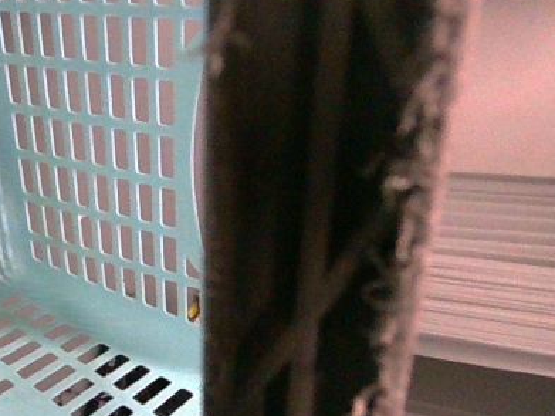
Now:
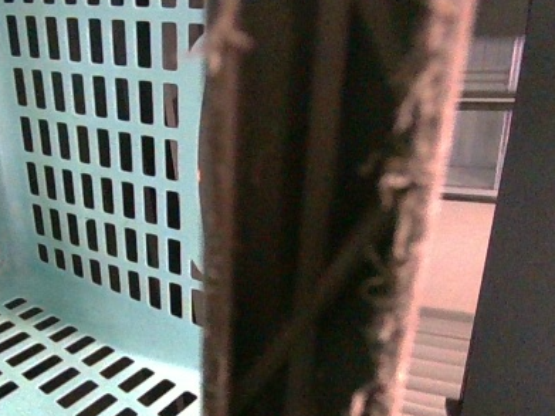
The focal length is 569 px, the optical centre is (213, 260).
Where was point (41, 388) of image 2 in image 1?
[37, 386]
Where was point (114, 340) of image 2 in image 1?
[109, 337]
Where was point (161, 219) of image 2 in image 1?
[156, 216]
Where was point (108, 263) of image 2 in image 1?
[103, 261]
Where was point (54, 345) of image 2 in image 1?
[50, 343]
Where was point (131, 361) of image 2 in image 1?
[126, 359]
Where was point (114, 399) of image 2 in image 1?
[109, 397]
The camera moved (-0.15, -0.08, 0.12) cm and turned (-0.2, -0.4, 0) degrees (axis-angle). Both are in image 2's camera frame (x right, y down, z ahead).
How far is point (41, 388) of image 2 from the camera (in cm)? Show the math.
Match in image 1: (37, 386)
Lens distortion: small
Corrected for the turn = (37, 386) rotated by (0.2, 0.4, 0) degrees = (41, 384)
Shift in y = 384 - 388 = -4 px, too small to triangulate
Depth by eye ≈ 30.1 cm
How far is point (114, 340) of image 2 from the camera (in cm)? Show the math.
Match in image 1: (109, 337)
Lens distortion: small
Corrected for the turn = (109, 337) rotated by (0.2, 0.4, 0) degrees = (113, 335)
Shift in y = 335 - 340 = -5 px, too small to triangulate
Depth by eye ≈ 33.8 cm
